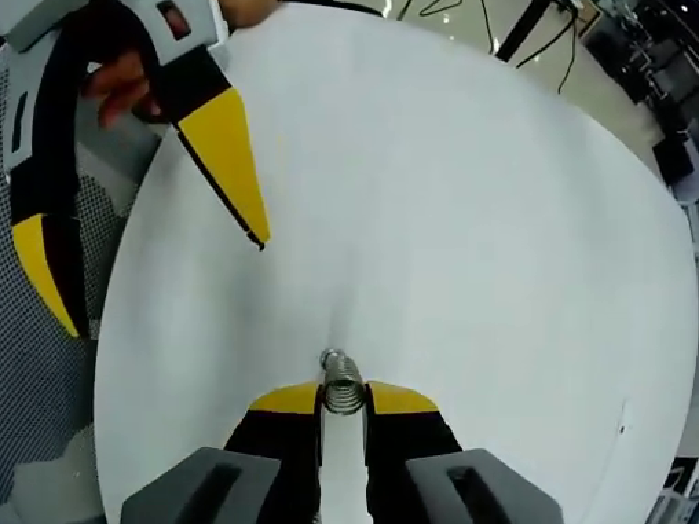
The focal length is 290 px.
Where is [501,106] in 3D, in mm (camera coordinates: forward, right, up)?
(269, 178, 178)

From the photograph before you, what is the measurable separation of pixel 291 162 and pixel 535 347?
9.88 inches

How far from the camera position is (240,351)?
170mm

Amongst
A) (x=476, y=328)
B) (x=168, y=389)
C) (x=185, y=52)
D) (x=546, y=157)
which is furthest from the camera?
(x=546, y=157)

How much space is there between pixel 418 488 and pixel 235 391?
0.15 m

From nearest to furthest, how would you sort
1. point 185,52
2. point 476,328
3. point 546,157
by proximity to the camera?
point 185,52, point 476,328, point 546,157

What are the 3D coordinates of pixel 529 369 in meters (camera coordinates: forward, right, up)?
(0.199, 0.151, -0.090)

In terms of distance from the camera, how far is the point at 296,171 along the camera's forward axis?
206 millimetres

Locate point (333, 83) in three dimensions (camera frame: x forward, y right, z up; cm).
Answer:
(23.5, -1.3, 16.6)

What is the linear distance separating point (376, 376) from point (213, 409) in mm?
110

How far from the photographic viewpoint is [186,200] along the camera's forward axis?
188mm

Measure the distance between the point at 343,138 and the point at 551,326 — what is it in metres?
0.24

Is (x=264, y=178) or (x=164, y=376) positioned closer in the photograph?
(x=164, y=376)

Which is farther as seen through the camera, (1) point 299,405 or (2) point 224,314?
(2) point 224,314

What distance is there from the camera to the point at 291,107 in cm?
22.1

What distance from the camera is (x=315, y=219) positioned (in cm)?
20.0

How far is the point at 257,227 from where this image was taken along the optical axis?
103mm

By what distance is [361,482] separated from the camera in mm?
159

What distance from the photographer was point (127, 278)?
16.7 centimetres

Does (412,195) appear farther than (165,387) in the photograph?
Yes

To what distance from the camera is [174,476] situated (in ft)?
0.14

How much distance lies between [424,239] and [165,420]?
22.7 centimetres

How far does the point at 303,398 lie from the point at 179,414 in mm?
128
